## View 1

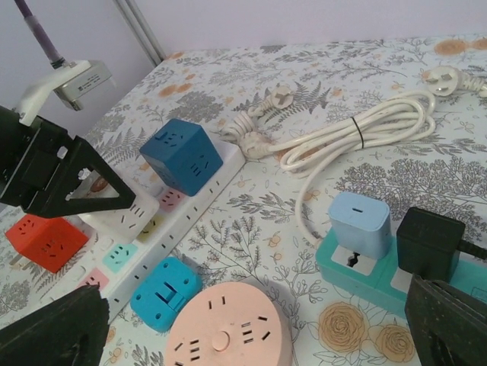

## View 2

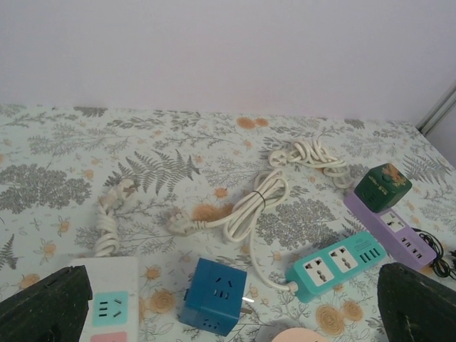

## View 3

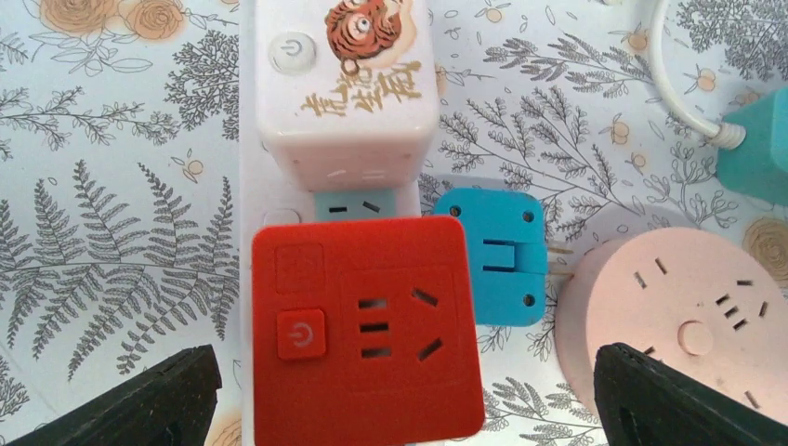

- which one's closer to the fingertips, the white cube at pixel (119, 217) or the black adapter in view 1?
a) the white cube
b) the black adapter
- b
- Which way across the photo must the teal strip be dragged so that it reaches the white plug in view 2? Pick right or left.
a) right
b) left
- b
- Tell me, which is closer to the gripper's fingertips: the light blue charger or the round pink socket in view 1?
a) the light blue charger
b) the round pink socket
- a
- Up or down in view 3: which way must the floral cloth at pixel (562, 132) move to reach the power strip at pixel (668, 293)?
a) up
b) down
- b
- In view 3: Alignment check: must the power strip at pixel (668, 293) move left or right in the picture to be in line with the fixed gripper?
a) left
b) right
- a
